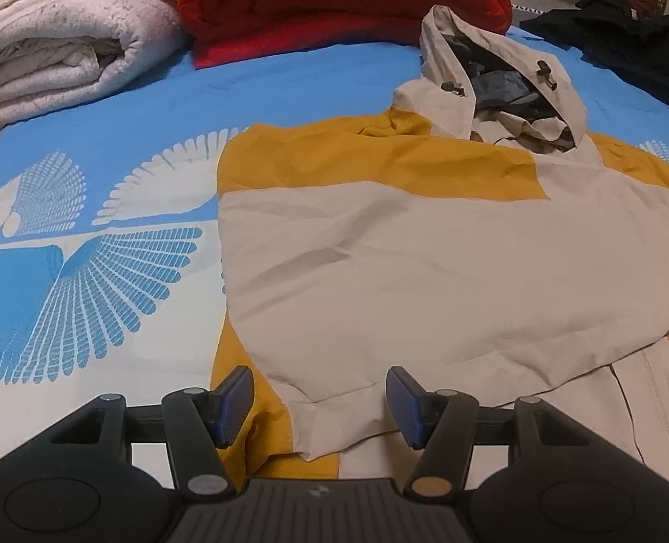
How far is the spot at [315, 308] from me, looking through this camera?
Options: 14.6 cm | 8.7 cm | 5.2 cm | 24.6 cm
24.6 cm

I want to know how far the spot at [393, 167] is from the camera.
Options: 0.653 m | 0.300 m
0.300 m

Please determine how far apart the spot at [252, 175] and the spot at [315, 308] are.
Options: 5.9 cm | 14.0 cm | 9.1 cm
14.0 cm

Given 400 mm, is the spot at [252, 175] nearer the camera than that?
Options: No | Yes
Yes

